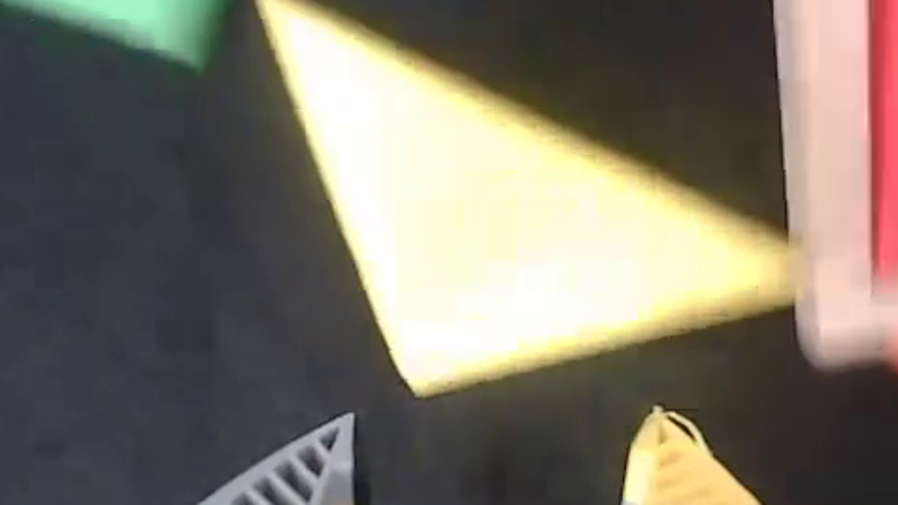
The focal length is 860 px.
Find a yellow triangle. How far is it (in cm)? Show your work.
Location: (515, 245)
Edge pixels: (405, 377), (534, 115)
Apparent size = √((534 − 405)² + (377 − 115)²) = 292 px
Physical size ≈ 5.2 cm
Depth = focal length × physical size ÷ apparent size = 860 × 5.2 ÷ 292 = 15.3 cm
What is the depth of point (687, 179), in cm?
14.1
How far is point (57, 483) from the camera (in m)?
0.169
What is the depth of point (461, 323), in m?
0.152
